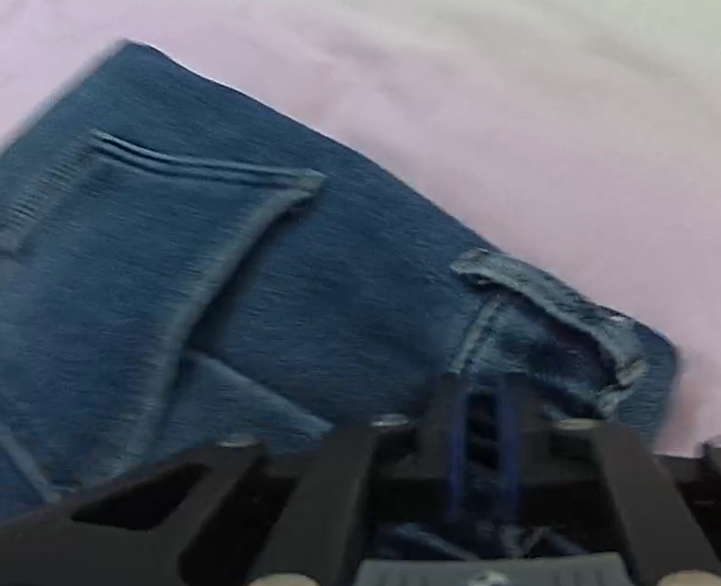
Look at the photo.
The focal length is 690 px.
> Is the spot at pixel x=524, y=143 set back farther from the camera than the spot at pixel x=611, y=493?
Yes.
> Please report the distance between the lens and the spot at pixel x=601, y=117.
The spot at pixel x=601, y=117 sits about 26.8 centimetres away.
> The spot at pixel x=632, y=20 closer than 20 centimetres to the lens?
No.
